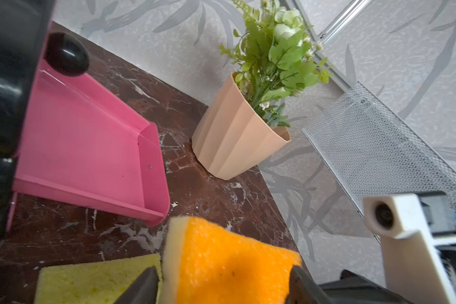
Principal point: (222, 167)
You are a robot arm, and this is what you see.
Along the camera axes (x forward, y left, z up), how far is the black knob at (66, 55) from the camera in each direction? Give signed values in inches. (5.9, 4.8, 3.3)
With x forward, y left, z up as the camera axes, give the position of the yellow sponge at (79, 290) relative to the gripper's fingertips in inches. (3.6, 5.5, -2.4)
